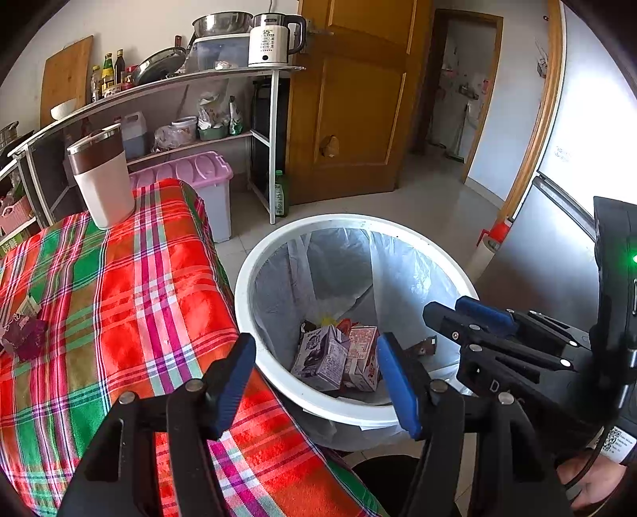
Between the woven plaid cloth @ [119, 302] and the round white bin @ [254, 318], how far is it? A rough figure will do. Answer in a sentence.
Taking depth into account, the round white bin @ [254, 318] and the woven plaid cloth @ [119, 302] are 13 centimetres apart.
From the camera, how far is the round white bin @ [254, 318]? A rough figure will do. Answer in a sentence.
Relative to the camera, the round white bin @ [254, 318] sits at a depth of 19 centimetres.
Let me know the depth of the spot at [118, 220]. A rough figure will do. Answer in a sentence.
From the lens, the spot at [118, 220] is about 25 centimetres away.
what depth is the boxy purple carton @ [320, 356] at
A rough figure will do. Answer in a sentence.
Measured from the camera, the boxy purple carton @ [320, 356] is 25 centimetres away.
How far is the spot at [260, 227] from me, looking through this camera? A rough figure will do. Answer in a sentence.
The distance between the lens and the spot at [260, 227] is 110 centimetres.
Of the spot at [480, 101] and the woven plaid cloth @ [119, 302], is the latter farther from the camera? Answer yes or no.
no
